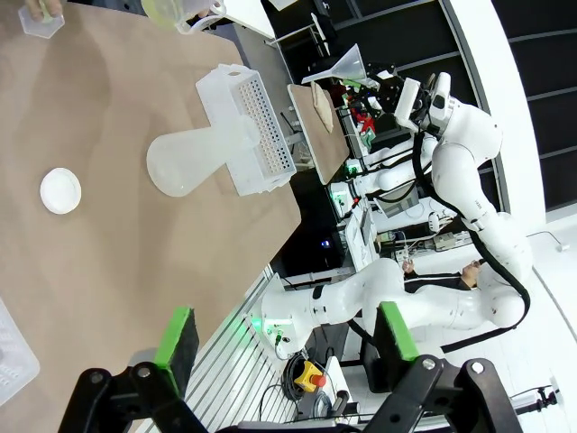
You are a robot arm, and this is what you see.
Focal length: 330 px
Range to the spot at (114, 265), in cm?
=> I'd estimate 36.8 cm.
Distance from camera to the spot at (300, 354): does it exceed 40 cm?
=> yes
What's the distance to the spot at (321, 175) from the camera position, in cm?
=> It's 180.9 cm away.
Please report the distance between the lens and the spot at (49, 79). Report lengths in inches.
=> Close to 12.3 in.
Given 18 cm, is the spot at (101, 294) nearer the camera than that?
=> no
